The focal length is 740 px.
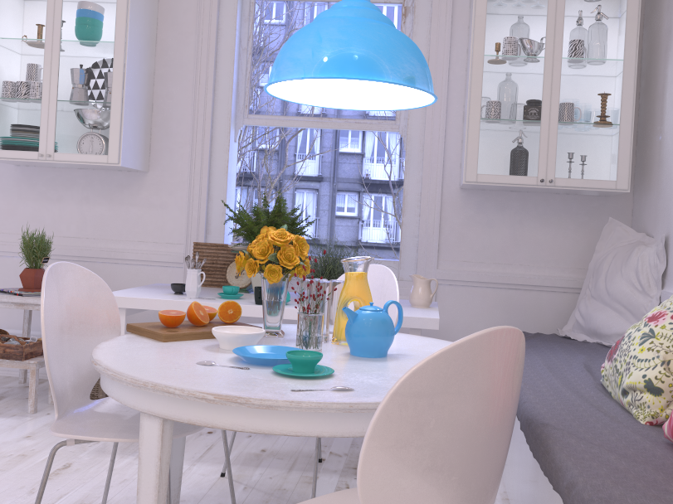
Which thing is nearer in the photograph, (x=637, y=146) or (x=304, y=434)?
(x=304, y=434)

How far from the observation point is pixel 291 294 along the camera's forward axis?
3.79 meters

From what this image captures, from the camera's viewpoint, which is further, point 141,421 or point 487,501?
point 141,421

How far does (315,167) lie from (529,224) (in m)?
3.81

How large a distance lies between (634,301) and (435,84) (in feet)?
5.21

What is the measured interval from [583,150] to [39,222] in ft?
10.2

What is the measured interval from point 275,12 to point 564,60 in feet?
5.67

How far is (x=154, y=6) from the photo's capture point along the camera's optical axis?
4223mm

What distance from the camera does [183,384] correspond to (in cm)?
158

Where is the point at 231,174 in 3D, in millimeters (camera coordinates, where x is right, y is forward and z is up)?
(-618, 4367, 460)

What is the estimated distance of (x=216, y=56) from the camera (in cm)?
427

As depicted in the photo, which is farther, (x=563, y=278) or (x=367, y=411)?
(x=563, y=278)

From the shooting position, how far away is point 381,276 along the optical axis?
285 cm

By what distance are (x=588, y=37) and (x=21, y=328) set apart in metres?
3.57

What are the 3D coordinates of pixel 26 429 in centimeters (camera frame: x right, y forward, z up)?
(-138, 334, -79)

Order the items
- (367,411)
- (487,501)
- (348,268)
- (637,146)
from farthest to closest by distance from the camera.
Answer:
1. (637,146)
2. (348,268)
3. (367,411)
4. (487,501)

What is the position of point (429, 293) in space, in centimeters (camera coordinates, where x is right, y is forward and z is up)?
(44, 350, -19)

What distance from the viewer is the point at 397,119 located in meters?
4.25

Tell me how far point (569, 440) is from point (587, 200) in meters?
2.42

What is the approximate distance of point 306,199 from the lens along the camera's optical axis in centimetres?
757

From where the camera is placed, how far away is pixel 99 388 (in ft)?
12.4

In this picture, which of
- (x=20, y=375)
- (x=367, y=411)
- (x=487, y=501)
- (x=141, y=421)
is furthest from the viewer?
(x=20, y=375)

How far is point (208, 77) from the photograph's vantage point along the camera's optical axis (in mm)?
4246
